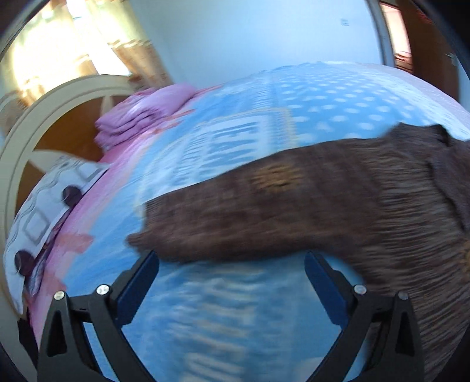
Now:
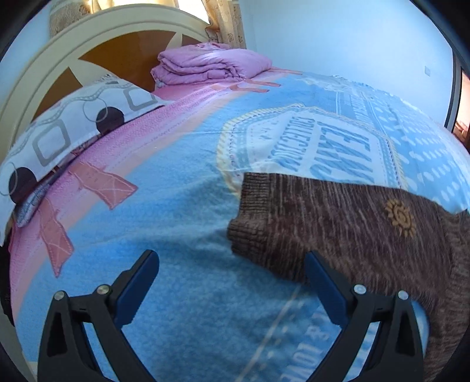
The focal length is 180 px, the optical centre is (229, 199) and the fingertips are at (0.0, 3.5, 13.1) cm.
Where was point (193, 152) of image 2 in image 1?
[123, 200]
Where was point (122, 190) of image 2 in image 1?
[87, 242]
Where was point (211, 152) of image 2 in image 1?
[132, 196]
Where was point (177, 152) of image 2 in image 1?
[114, 204]
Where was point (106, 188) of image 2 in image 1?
[79, 245]
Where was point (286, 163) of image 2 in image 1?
[178, 181]
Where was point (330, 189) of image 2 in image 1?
[201, 187]
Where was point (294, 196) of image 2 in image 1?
[174, 204]
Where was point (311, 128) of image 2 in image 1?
[205, 140]
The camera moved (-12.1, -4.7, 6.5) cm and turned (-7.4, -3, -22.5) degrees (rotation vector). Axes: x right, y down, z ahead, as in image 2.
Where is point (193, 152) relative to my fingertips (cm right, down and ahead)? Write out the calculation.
In image 1: (123, 200)
Lens distortion: too large to triangulate
Depth by eye ≈ 25.1 cm
Right of the camera ≈ -5.3 cm
Down from the camera ≈ -6.8 cm
Offset = (right, down, depth) - fingertips = (-5.3, -6.8, 25.1) - (0.0, 3.5, 13.1) = (-5.3, -10.3, 12.0) cm
Would closing now pinch that exact spot? no
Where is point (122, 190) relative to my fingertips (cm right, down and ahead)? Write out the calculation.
In image 1: (87, 242)
Lens distortion: too large to triangulate
Depth by eye ≈ 20.5 cm
Right of the camera ≈ -14.0 cm
Down from the camera ≈ -1.2 cm
Offset = (right, down, depth) - fingertips = (-14.0, -1.2, 20.5) - (0.0, 3.5, 13.1) = (-14.0, -4.7, 7.4) cm
Would closing now pinch that exact spot? no
